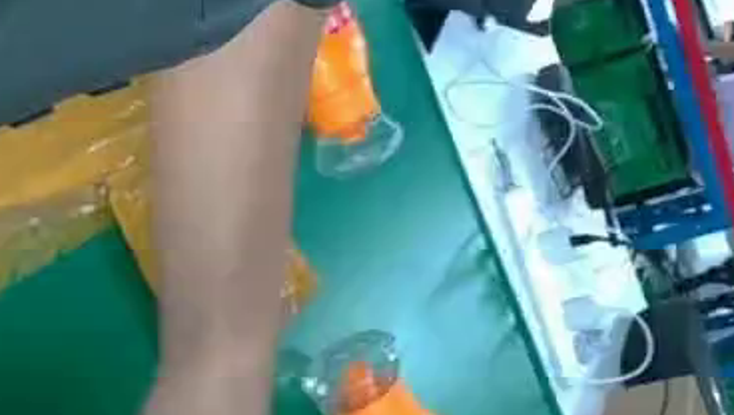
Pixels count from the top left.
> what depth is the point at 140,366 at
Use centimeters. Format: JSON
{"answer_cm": 43.9}
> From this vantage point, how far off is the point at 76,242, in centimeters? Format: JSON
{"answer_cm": 42.9}
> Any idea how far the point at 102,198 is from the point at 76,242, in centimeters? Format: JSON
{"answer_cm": 2.9}
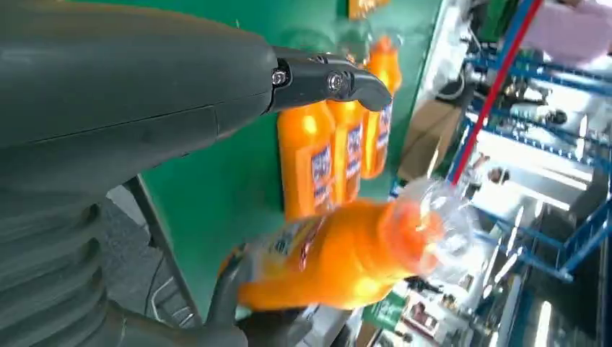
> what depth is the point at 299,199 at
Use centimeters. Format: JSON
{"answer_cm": 45.2}
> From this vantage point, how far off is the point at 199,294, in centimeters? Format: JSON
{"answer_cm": 41.3}
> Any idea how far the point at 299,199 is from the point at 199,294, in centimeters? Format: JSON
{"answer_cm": 18.6}
